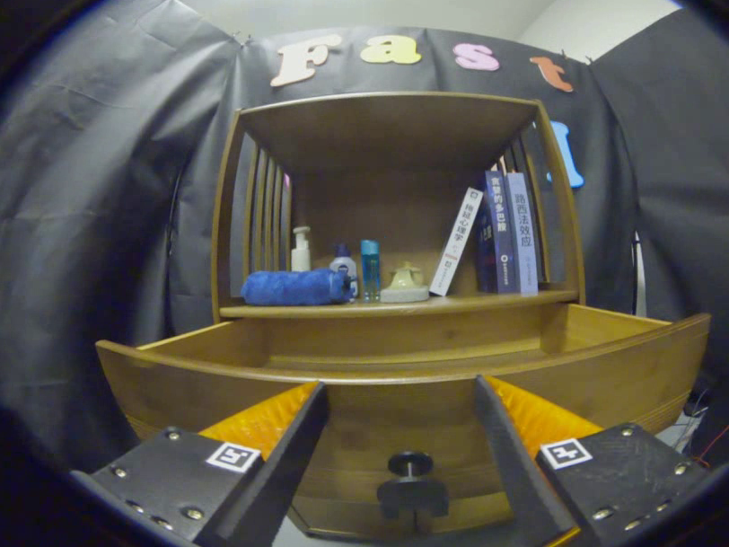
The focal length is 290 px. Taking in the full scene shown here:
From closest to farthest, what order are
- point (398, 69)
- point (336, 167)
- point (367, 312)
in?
point (367, 312)
point (336, 167)
point (398, 69)

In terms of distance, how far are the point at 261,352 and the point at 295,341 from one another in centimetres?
6.6

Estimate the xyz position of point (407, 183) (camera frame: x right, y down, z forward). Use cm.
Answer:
(10.8, -27.3, 74.1)

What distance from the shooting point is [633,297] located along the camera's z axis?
76.7cm

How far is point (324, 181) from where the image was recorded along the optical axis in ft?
2.503

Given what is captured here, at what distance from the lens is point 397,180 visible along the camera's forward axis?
0.744m

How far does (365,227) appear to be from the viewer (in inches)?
29.24

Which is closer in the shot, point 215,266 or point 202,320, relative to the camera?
point 215,266

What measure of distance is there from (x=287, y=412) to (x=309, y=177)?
29.87 inches

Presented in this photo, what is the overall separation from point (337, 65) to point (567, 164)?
899 millimetres

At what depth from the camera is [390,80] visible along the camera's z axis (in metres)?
0.773

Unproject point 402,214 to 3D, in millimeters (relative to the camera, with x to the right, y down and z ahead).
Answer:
(95, -174, 736)

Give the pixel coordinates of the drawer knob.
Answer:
(411, 486)

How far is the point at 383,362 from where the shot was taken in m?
0.485

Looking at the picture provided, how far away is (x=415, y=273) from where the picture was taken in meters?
0.614

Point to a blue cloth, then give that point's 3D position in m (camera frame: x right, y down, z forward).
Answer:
(295,286), at (-0.107, 0.024, 0.446)

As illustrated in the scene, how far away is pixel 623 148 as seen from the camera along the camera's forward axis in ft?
2.441

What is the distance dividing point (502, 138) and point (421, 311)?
1.529 feet
